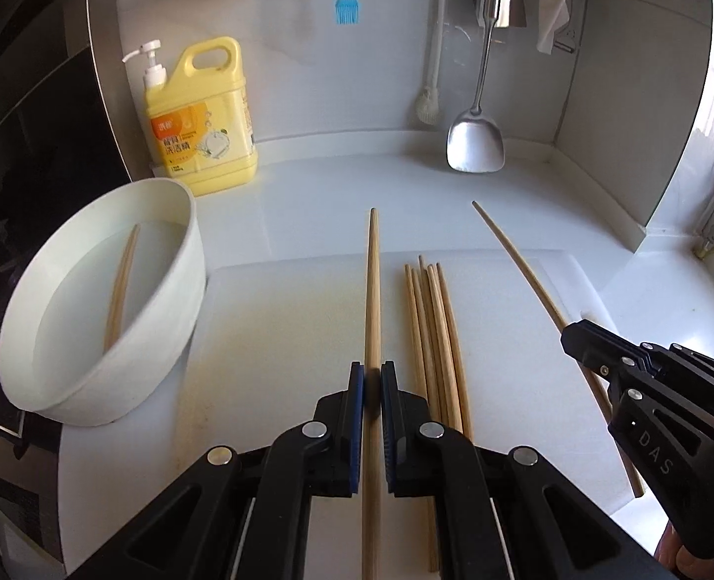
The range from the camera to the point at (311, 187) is 381mm.
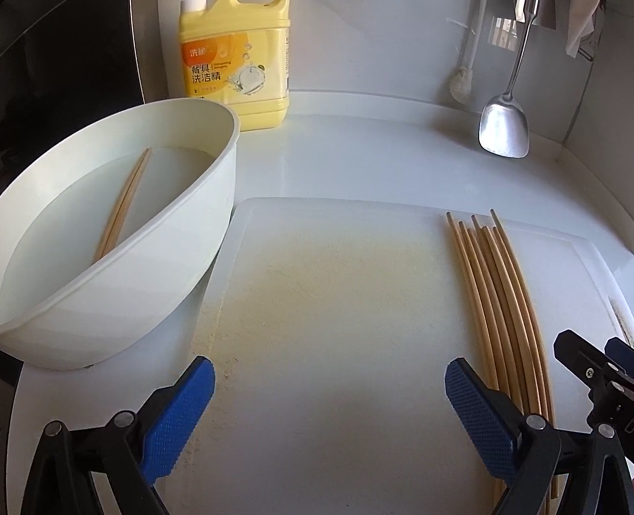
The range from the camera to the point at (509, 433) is 55mm.
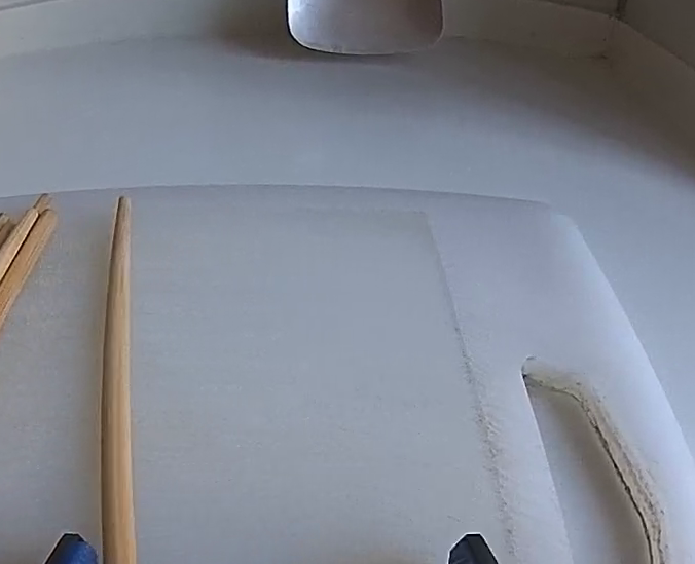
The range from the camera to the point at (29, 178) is 250mm.
